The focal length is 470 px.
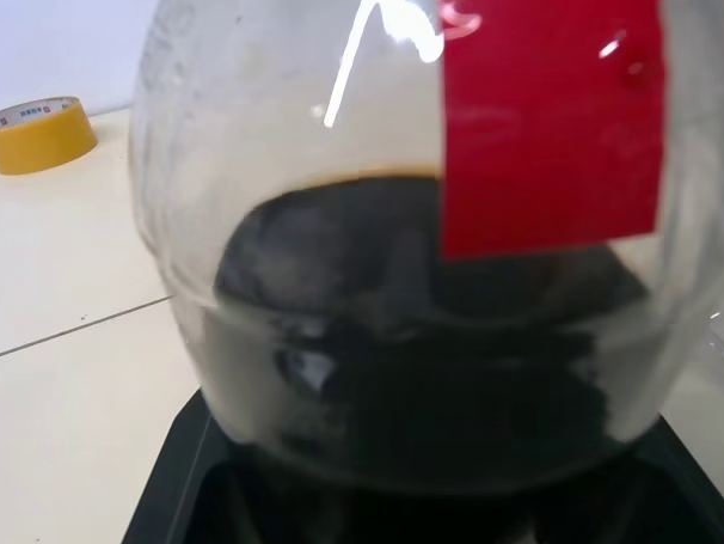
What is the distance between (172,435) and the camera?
6.8 cm

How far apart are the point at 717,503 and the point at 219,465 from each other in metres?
0.067

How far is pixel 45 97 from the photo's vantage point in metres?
0.549

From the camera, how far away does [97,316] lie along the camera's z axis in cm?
25.6

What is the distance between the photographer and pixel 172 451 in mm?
66

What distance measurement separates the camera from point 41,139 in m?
0.446

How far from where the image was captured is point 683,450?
0.227ft

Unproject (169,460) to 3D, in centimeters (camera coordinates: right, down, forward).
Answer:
(-2.6, 2.6, 6.4)

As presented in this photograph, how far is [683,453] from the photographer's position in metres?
0.068

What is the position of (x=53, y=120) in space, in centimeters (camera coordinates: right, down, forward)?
(-29.9, -14.7, 45.0)

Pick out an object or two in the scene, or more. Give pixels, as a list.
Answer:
- bottle (336, 219)
- dark drink (430, 387)
- red label (550, 123)

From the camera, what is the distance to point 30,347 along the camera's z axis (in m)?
0.242
